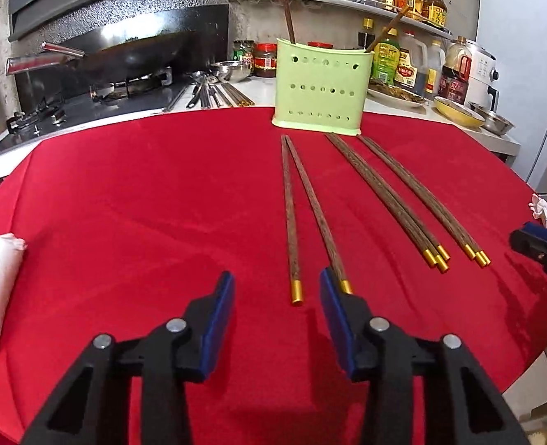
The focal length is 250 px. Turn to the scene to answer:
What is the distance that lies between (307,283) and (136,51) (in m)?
0.568

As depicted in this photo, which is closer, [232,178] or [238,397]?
[238,397]

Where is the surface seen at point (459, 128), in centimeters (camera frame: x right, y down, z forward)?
(51.7, -25.7, 52.8)

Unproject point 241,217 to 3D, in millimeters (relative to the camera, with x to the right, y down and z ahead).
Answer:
(-27, -4, 213)

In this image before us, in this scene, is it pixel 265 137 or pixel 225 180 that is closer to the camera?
pixel 225 180

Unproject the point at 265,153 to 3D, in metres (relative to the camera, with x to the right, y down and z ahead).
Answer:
(-0.009, -0.083, 0.298)

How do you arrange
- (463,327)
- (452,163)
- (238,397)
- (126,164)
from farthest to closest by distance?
(452,163), (126,164), (463,327), (238,397)

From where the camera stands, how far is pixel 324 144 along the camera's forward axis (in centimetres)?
33.0

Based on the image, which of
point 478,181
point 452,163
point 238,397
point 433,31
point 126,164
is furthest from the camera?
point 433,31

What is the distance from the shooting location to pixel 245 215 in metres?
0.216

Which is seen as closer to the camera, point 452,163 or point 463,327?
point 463,327

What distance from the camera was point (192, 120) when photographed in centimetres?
38.2

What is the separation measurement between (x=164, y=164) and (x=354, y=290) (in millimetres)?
243

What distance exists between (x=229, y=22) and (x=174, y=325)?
88.2 centimetres

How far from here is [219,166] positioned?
0.892 ft

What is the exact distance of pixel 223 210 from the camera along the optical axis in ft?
0.719

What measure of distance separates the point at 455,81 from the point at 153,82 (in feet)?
3.145

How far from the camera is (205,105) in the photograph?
0.455 m

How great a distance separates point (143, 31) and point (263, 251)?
866 millimetres

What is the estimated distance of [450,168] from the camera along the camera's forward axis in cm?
31.6

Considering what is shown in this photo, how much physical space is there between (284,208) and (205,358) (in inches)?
6.60

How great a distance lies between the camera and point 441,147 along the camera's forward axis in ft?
1.223

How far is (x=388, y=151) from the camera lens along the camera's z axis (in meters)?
0.330
